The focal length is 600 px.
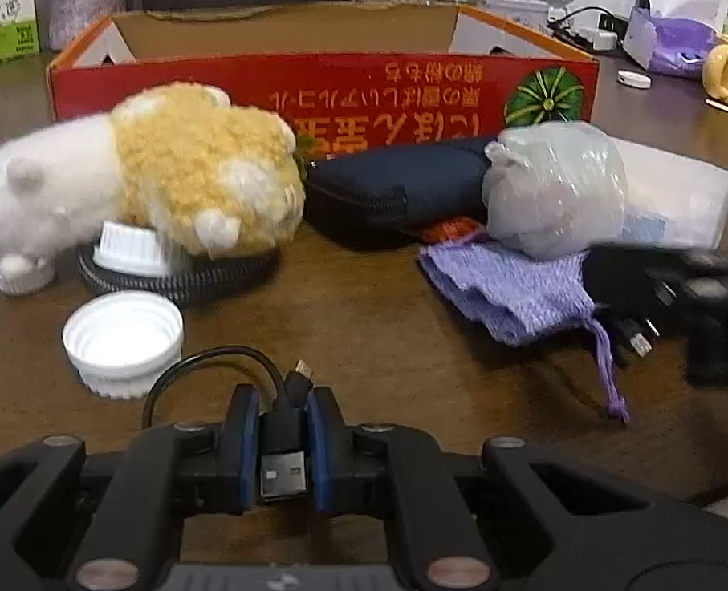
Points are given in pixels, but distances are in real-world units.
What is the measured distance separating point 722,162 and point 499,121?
232 millimetres

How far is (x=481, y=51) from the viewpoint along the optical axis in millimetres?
480

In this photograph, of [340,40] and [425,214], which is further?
[340,40]

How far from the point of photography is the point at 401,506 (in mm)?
78

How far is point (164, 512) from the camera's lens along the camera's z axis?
0.072 metres

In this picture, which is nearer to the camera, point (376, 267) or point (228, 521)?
point (228, 521)

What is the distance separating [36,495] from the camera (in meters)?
0.071

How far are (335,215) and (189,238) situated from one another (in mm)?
92

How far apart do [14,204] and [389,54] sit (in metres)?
0.205

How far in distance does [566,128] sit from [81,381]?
8.55 inches

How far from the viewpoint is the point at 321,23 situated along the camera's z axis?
1.634 feet

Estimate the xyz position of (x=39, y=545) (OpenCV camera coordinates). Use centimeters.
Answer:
(-4.2, 3.5, 6.7)

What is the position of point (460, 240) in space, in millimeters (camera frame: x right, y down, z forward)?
(43, -24, 262)

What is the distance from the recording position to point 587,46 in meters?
0.784

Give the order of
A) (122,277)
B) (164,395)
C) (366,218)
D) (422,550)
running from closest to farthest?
(422,550) → (164,395) → (122,277) → (366,218)

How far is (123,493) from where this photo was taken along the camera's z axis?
0.245 feet

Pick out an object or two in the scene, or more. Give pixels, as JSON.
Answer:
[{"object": "black USB cable", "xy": [284, 458]}]

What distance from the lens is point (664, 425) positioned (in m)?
0.188
